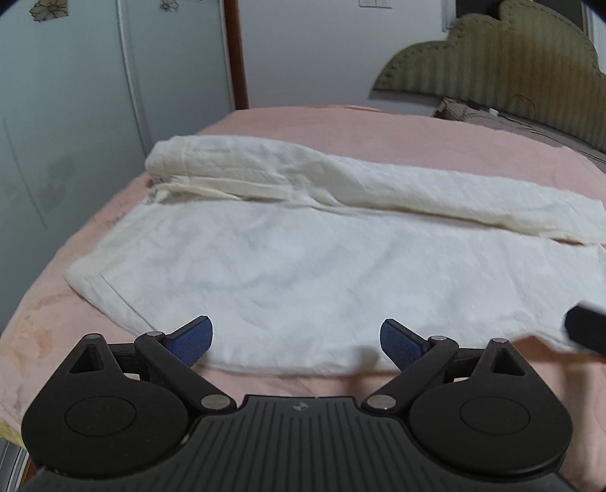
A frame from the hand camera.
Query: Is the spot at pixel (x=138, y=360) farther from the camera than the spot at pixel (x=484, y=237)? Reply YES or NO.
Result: NO
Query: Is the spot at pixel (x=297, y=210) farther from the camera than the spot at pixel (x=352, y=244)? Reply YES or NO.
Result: YES
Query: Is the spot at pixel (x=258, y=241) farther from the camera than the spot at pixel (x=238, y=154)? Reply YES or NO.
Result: NO
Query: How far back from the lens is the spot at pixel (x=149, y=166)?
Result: 14 inches
